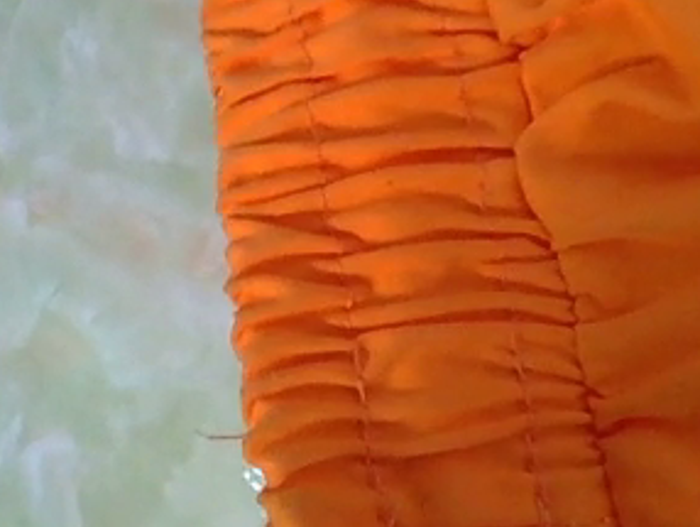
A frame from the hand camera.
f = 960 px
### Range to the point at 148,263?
Approximately 234 millimetres.

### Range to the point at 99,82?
Approximately 238 millimetres.

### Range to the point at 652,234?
Approximately 139 millimetres.

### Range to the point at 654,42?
Approximately 141 millimetres.

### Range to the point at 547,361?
Approximately 143 millimetres.

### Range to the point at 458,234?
Approximately 146 millimetres.

